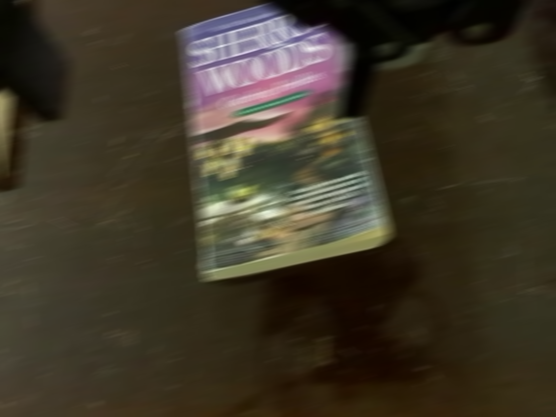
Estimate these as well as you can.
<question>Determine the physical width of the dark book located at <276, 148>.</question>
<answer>10.0 centimetres.</answer>
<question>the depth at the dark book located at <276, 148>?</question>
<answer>29.5 centimetres.</answer>
